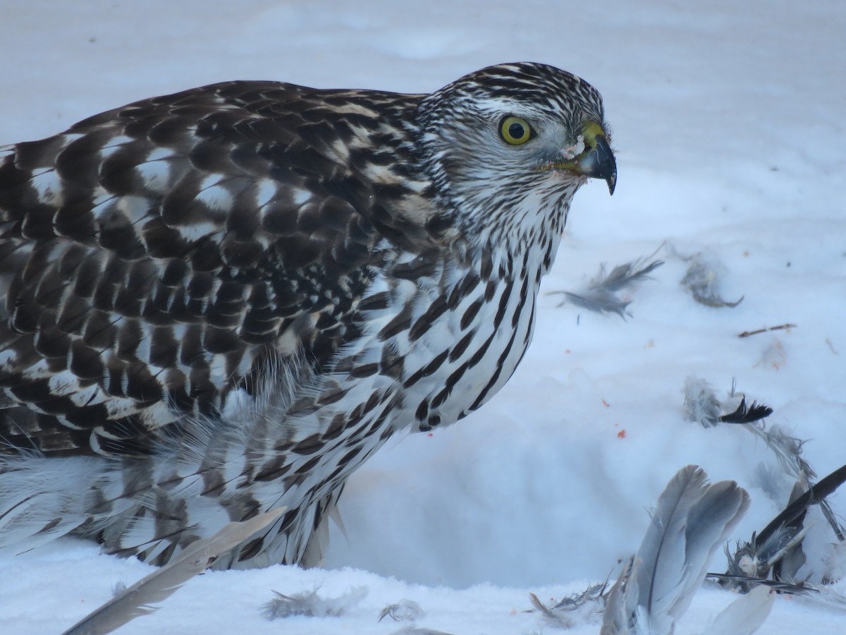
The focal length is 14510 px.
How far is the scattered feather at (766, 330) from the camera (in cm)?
598.2
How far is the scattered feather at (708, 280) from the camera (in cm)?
601.9
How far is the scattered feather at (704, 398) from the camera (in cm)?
591.5
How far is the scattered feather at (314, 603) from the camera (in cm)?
569.3
